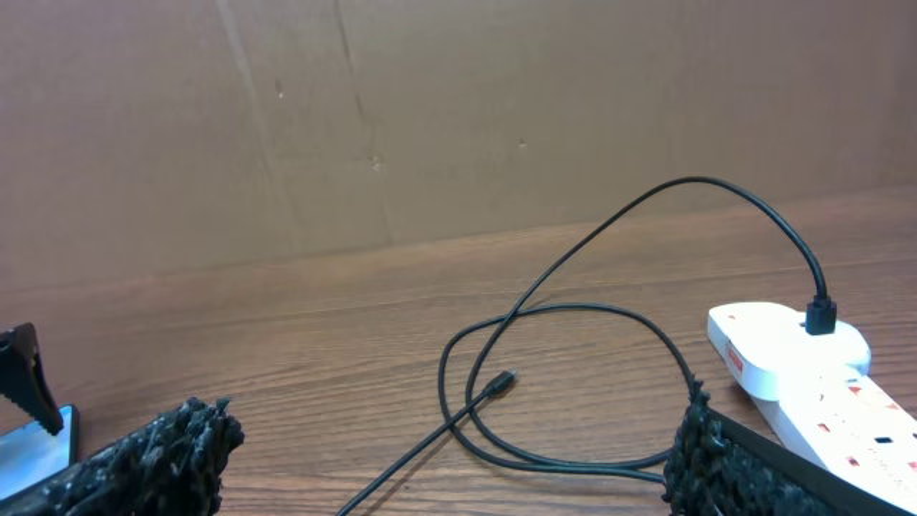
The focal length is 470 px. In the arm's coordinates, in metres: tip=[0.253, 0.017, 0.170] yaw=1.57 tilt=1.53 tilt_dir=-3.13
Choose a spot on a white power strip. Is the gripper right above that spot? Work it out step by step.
White power strip: pixel (841, 424)
Where the gripper would land: below the picture
Gap right in the picture ≈ 0.190 m
Gap up in the picture ≈ 0.119 m
Picture right, in the arm's axes = (cos(yaw), sin(yaw)) = (cos(1.57), sin(1.57)) = (0.001, 1.000)
Picture up, in the arm's axes = (-sin(yaw), cos(yaw)) = (-1.000, 0.001)
Move = gap right · picture right + gap up · picture up = 0.190 · (0.001, 1.000) + 0.119 · (-1.000, 0.001) = (-0.119, 0.190) m
Goal = tip + move = (0.253, 0.017) + (-0.119, 0.190) = (0.134, 0.207) m
Distance to move = √((-0.119)² + 0.190²) = 0.224 m
Lined up (within 0.02 m)? 0.224 ≥ 0.02, so no
